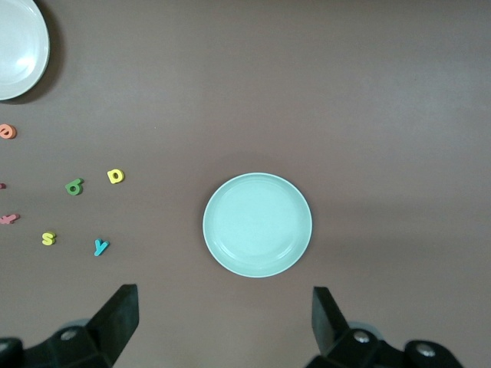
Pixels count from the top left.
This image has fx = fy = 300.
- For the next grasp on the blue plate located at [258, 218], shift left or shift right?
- right
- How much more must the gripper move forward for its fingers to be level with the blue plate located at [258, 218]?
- ~0.394m
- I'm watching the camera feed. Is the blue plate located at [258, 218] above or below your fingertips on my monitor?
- above
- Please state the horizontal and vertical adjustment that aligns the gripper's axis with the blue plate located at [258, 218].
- 0.035m to the right, 0.048m down
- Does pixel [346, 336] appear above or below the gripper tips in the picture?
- below
